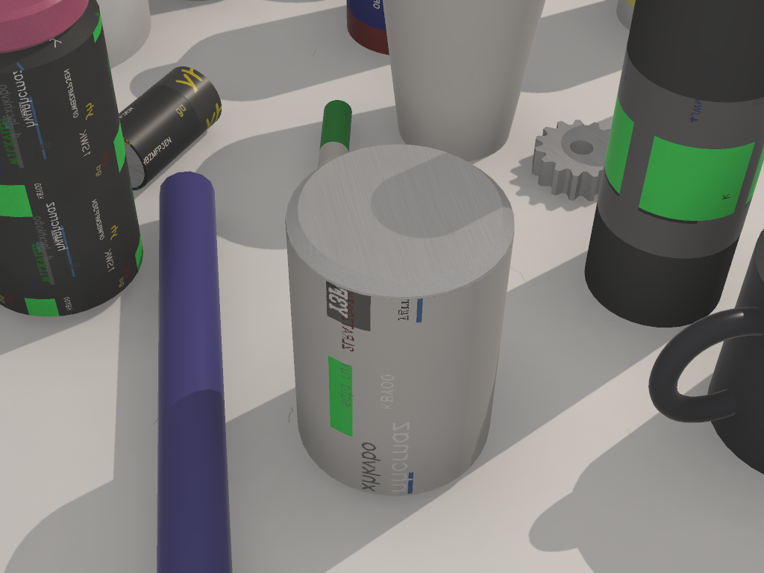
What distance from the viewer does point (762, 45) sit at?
384 millimetres

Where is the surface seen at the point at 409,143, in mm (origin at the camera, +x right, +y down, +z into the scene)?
(14, -71, 565)

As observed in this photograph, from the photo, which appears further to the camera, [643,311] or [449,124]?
[449,124]

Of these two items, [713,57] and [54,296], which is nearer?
[713,57]

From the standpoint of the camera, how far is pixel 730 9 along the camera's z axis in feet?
1.243

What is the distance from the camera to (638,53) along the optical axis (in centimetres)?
41.0

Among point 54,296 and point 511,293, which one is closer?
point 54,296

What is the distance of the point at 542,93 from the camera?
1.974 feet

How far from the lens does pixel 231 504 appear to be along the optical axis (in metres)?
0.413

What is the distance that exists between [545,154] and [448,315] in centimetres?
21.2

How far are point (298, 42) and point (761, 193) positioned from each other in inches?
10.31

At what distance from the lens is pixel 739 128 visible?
409 millimetres

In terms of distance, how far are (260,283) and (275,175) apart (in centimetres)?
7.5

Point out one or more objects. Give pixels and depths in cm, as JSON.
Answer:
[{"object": "can", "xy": [397, 314], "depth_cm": 34.6}]

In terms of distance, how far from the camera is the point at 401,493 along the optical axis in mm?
411

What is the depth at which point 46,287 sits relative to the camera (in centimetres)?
46.0

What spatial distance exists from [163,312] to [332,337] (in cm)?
11.6

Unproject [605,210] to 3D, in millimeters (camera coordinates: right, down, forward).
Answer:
(91, -31, 463)
